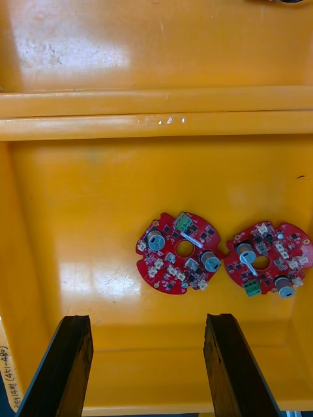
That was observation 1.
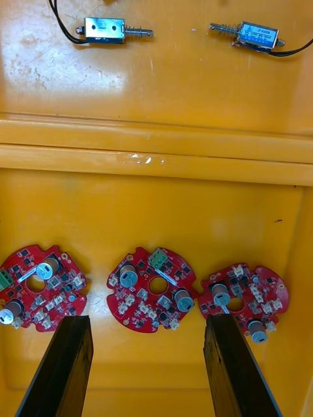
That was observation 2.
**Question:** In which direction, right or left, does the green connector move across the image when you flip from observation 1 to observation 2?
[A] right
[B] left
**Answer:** B

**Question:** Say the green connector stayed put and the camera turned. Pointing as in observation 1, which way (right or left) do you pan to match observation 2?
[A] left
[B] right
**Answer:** B

